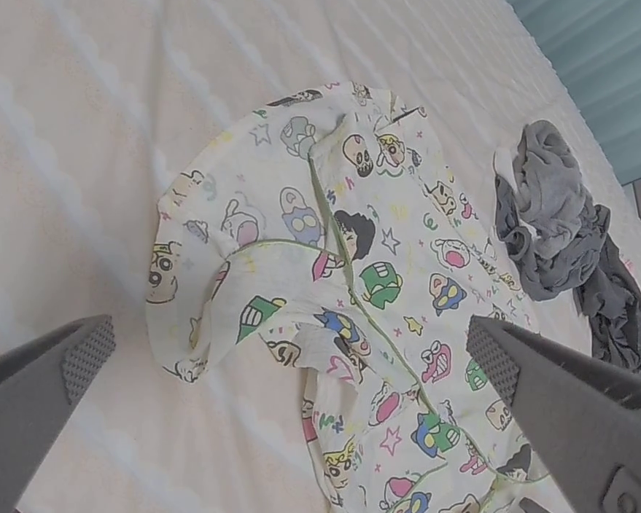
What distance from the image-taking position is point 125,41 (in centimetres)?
24.7

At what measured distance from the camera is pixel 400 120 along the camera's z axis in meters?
0.44

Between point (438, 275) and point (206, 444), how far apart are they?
293 millimetres

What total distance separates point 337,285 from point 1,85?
0.30 meters

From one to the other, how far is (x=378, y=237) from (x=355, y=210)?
0.140 ft

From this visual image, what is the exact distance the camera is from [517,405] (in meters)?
0.08

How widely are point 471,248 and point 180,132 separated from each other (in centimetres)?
38.0

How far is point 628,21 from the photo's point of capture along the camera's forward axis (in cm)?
99.4

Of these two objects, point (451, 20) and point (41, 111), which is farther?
point (451, 20)

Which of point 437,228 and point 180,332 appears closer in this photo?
point 180,332

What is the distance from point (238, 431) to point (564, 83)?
1700 millimetres

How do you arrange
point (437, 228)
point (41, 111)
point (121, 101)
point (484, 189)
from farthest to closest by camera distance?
point (484, 189) > point (437, 228) > point (121, 101) > point (41, 111)

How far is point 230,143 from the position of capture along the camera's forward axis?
0.30 metres

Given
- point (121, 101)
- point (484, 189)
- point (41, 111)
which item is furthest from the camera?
point (484, 189)

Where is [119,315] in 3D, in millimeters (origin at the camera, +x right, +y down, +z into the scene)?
(-121, 41, 220)

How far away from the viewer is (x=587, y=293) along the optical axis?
65.4cm

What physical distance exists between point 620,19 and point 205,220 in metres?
1.63

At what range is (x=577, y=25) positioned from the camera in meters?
1.10

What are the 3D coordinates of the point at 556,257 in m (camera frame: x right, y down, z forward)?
(0.354, 0.020, 0.535)

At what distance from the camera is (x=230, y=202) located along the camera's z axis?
11.13 inches

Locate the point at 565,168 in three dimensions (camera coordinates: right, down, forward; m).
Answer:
(0.390, -0.115, 0.534)

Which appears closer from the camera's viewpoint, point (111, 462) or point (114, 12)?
point (111, 462)

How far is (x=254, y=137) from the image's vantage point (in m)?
0.31
